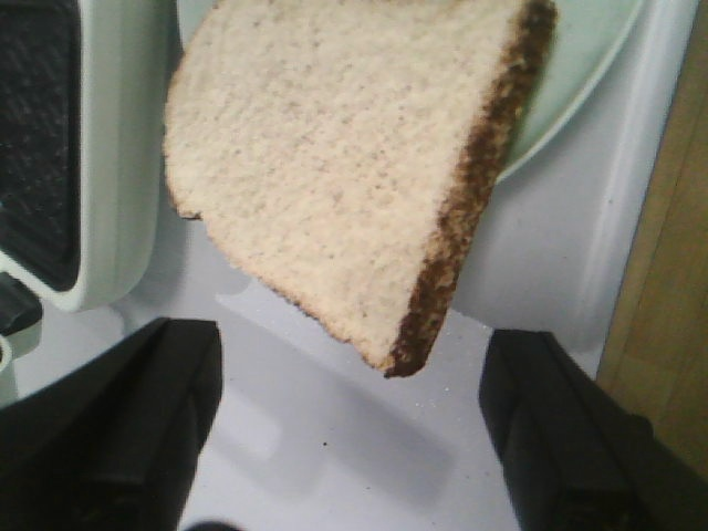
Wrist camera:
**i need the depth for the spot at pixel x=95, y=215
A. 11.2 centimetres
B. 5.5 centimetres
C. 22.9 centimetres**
C. 22.9 centimetres

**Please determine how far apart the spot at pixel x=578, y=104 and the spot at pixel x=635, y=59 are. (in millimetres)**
18 millimetres

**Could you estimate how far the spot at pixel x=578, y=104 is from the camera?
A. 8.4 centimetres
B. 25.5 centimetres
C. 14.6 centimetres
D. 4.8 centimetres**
C. 14.6 centimetres

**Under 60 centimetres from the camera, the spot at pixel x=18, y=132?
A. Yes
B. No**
A. Yes

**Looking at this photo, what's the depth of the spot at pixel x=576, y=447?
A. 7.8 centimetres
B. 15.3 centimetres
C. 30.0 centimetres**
A. 7.8 centimetres

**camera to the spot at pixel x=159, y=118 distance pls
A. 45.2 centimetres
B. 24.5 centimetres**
B. 24.5 centimetres

